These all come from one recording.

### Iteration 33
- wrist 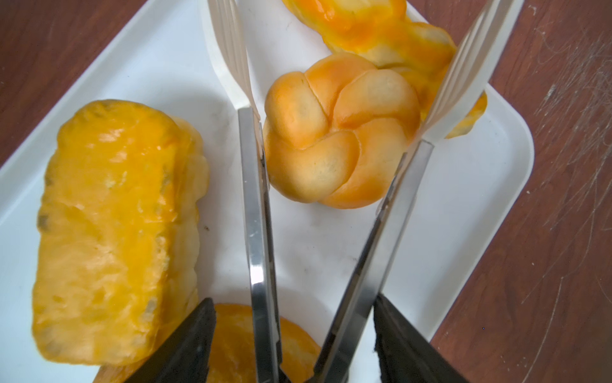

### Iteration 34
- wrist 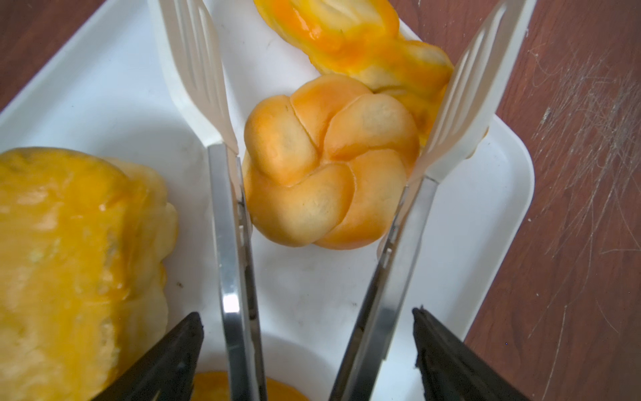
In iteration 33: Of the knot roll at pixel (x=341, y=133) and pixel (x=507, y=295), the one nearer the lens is the knot roll at pixel (x=341, y=133).
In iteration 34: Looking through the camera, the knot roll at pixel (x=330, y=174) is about 4.2 in away.
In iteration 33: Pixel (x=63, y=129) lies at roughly 3.7 in from the camera.
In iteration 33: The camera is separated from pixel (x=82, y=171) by 3.6 in.
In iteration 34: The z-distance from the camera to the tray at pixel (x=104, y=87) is 4.5 in.
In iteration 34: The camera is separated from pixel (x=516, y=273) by 6.7 in.
